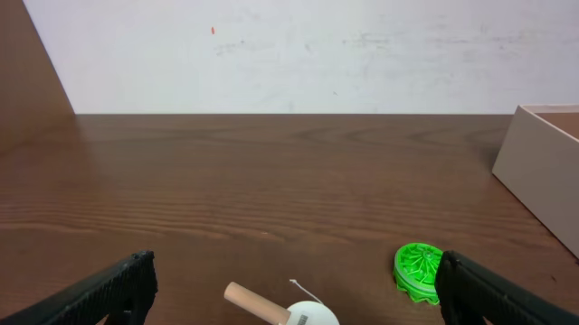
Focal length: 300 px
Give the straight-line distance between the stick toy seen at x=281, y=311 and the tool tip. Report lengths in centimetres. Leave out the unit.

16.9

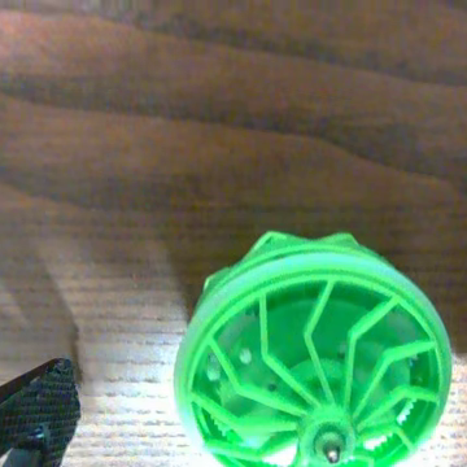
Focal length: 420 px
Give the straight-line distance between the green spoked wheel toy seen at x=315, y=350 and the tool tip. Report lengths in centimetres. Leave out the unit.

2.2

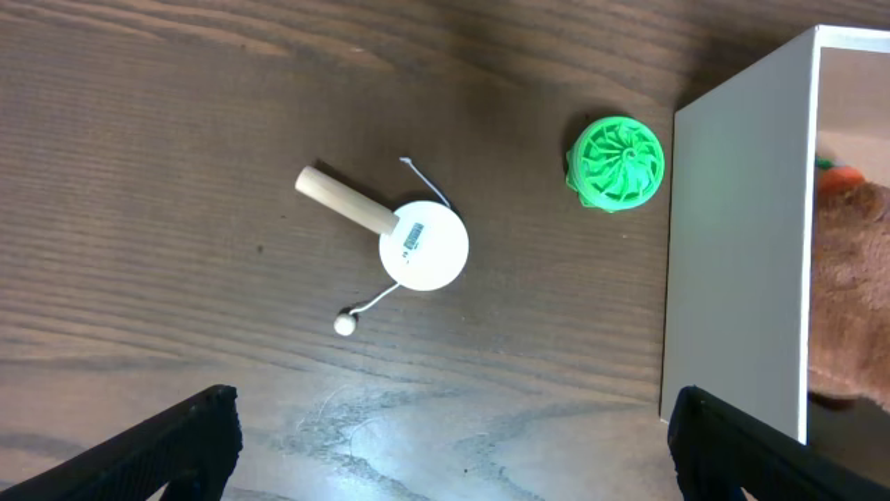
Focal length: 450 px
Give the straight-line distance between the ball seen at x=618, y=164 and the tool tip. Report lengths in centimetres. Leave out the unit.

19.4

